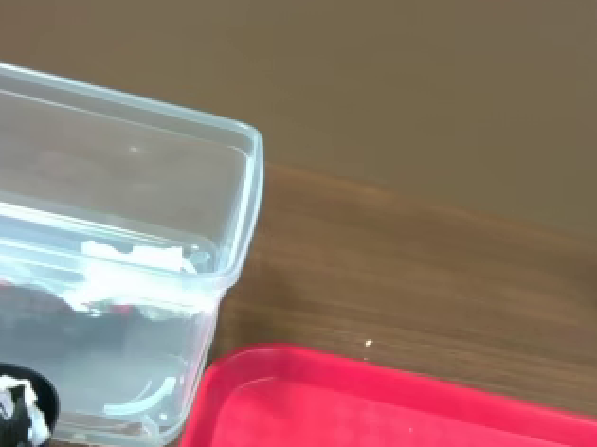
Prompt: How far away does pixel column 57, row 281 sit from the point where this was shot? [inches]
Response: 10.0 in

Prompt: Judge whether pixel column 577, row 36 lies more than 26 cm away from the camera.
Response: Yep

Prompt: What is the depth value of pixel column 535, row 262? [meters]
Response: 0.567 m

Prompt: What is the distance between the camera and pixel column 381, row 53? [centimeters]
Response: 56.5 cm

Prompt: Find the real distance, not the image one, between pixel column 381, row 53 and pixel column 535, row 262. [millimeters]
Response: 241 mm

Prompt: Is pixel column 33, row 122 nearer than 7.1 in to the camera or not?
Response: Nope

